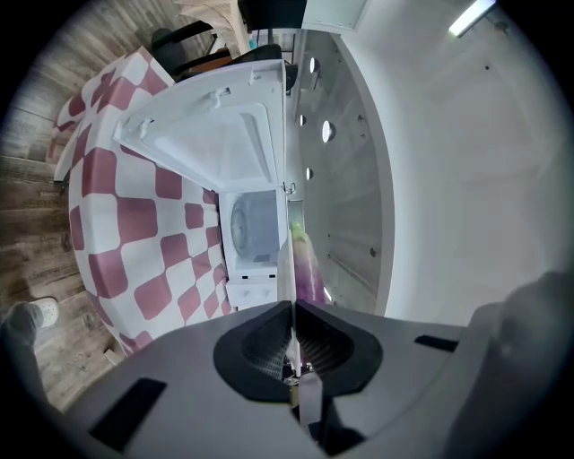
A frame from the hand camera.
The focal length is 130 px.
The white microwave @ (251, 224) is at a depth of 28 inches.
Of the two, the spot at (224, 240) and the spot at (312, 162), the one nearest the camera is the spot at (224, 240).
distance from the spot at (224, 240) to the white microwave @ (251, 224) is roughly 10 inches
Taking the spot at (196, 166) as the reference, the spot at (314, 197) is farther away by 203 inches.
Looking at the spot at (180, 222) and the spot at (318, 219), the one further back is the spot at (318, 219).
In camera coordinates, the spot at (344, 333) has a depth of 2 inches.
